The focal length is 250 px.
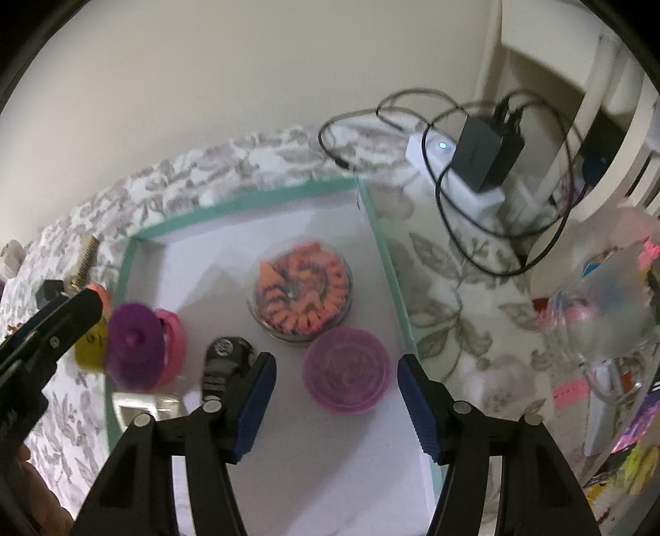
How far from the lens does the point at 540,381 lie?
0.14 m

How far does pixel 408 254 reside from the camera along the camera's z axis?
19.5 centimetres

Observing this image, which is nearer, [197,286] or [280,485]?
[280,485]

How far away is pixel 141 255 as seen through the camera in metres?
0.20

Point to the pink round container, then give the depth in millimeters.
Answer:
[347, 375], 132 millimeters

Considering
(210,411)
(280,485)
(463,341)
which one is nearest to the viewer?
(210,411)

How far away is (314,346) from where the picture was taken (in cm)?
13.9

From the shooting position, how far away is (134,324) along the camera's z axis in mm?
111

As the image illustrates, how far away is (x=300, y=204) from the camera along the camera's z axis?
208 millimetres

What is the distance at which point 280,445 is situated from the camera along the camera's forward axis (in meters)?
0.14

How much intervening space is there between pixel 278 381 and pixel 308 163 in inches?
8.55

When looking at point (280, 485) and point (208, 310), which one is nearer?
point (280, 485)

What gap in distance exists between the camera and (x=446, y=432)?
2.59 inches

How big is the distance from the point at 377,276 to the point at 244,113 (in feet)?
1.05

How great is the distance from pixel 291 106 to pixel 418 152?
0.21 m

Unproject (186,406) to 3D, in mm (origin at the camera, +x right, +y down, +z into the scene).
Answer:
(-108, 84, 148)

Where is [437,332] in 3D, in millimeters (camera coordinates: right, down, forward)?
(73, 30, 167)

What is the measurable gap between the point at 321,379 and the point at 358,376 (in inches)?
0.79
